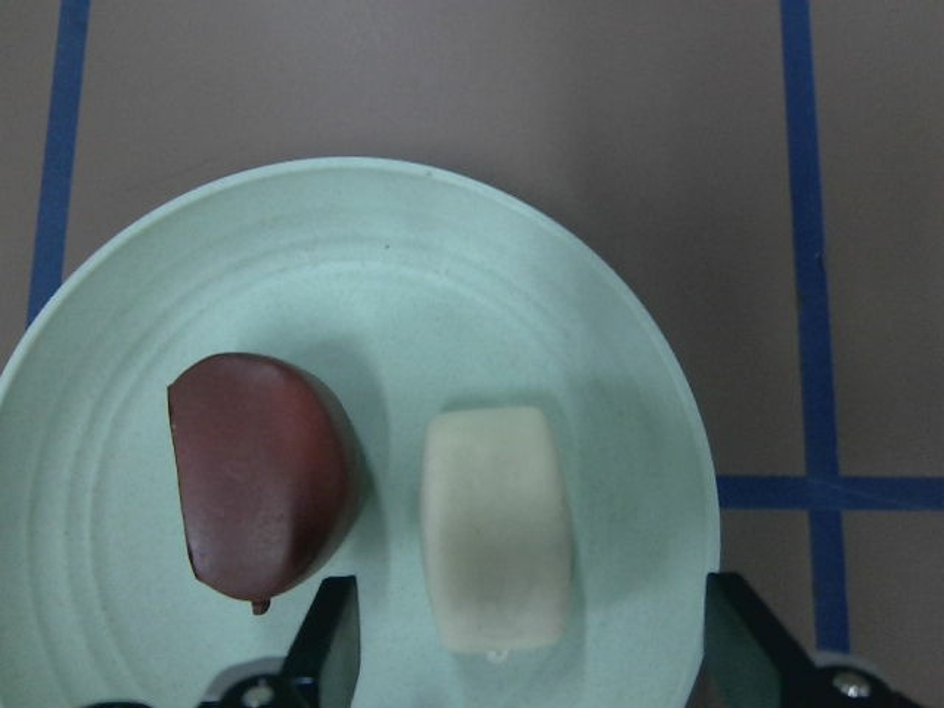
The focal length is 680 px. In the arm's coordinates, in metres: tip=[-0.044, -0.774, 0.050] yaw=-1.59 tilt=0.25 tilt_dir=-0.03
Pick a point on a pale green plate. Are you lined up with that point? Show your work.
Pale green plate: pixel (407, 283)
Going straight down, the gripper lands at: (525, 592)
Gap right in the image ~ -0.032 m
Gap up in the image ~ 0.086 m
Image right, in the arm's axes = (cos(yaw), sin(yaw)) = (cos(-1.59), sin(-1.59)) = (-0.019, -1.000)
Image up, in the arm's axes = (-sin(yaw), cos(yaw)) = (1.000, -0.019)
Move = gap right * image right + gap up * image up = -0.032 * (-0.019, -1.000) + 0.086 * (1.000, -0.019) = (0.087, 0.030) m
Goal = tip + move = (-0.044, -0.774) + (0.087, 0.030) = (0.043, -0.744) m
Distance to move = sqrt(0.087**2 + 0.030**2) = 0.092 m
Lined up (within 0.02 m)? 0.092 >= 0.02, so no
